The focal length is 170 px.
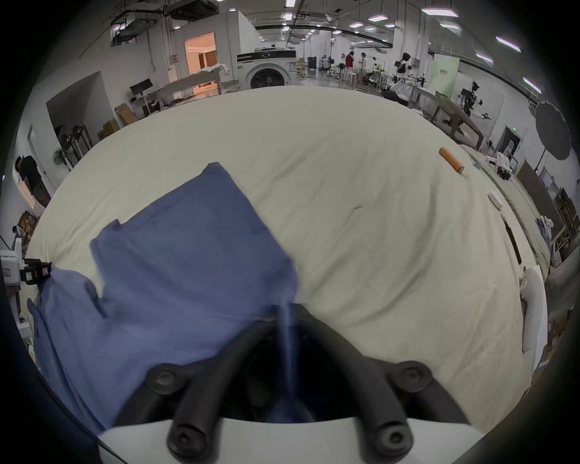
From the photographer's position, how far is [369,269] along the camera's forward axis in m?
0.12

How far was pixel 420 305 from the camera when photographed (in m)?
0.10

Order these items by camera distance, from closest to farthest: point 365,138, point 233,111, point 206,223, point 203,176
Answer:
point 206,223
point 203,176
point 365,138
point 233,111

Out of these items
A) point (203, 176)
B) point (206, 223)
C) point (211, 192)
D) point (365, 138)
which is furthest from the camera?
point (365, 138)

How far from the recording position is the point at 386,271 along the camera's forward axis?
0.12 m

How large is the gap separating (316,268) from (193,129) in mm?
400

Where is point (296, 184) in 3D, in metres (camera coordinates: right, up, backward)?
(0.007, 0.051, -0.180)

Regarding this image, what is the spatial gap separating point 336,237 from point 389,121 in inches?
16.76

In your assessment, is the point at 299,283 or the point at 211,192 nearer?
the point at 299,283

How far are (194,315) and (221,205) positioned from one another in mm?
87

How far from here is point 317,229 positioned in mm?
148

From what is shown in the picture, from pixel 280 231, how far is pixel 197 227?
0.223ft

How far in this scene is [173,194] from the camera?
0.16 m

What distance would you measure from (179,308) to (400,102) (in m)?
5.07

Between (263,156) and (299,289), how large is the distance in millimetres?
180

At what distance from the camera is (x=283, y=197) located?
0.557 ft

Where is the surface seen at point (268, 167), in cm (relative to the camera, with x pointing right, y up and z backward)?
(-2.7, 8.0, -20.0)

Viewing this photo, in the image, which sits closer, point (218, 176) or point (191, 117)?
point (218, 176)

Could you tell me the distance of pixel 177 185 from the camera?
0.19 m

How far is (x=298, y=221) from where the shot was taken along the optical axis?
152mm

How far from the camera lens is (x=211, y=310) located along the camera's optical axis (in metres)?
0.08

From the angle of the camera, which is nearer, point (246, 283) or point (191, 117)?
point (246, 283)

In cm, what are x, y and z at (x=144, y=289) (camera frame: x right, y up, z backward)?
(-9.6, -3.8, -8.1)
